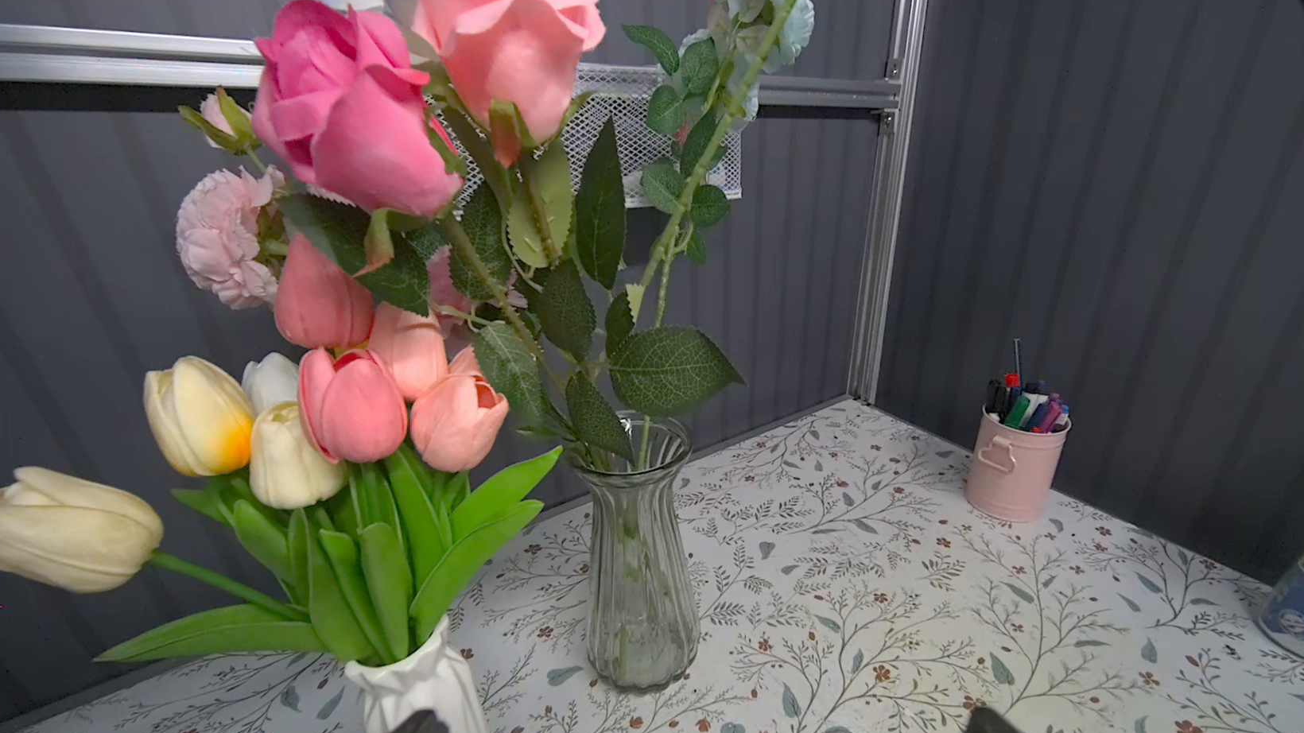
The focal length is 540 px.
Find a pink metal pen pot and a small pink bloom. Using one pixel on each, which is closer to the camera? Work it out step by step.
Pink metal pen pot: pixel (1014, 459), depth ≈ 62.4 cm
Small pink bloom: pixel (347, 393), depth ≈ 20.4 cm
Depths: 20.4 < 62.4
Closer: small pink bloom
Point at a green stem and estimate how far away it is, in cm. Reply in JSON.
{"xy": [161, 559], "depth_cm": 20.4}
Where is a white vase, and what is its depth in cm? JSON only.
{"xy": [426, 681], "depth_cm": 28.9}
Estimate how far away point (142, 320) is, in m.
0.436
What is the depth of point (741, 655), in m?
0.496
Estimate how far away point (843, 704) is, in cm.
45.3
